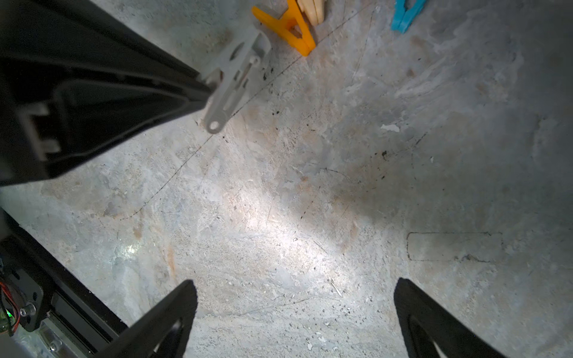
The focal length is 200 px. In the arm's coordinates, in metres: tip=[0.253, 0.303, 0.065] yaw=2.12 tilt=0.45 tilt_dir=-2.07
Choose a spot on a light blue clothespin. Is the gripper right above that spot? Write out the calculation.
Light blue clothespin: at (404, 16)
Going straight down, the gripper lands at: (309, 241)
Gap right in the picture: about 0.058 m
Gap up in the picture: about 0.138 m
Picture right, in the arm's axes = (cos(yaw), sin(yaw)) = (cos(2.12), sin(2.12)) = (-0.522, 0.853)
Picture up, in the arm's axes = (-sin(yaw), cos(yaw)) = (-0.853, -0.522)
Move = gap right * picture right + gap up * picture up = 0.058 * (-0.522, 0.853) + 0.138 * (-0.853, -0.522) = (-0.148, -0.023) m
New position = tip + move = (0.253, 0.303) + (-0.148, -0.023) = (0.105, 0.280) m
Length of the move = sqrt((-0.148)^2 + (-0.023)^2) = 0.150 m
Lined up (within 0.02 m)? 0.150 >= 0.02, so no
